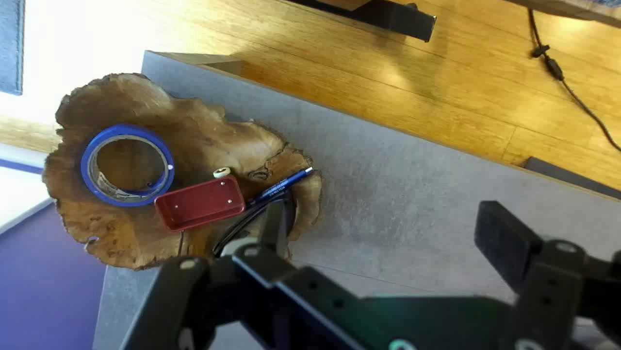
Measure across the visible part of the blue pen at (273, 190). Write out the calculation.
Actual size ≈ 9.5 cm
Edge pixels: (248, 204), (312, 169)
Size in pixels = √((312 - 248)² + (204 - 169)²) = 73 px
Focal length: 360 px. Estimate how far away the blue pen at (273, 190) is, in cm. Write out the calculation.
Depth = focal length × actual size / size in pixels = 360 × 9.5 / 73 = 46.8 cm
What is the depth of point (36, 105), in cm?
114.8
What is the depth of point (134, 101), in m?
0.400
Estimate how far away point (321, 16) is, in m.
1.120
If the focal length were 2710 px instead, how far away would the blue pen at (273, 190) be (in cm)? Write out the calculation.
Depth = focal length × actual size / size in pixels = 2710 × 9.5 / 73 = 352.7 cm
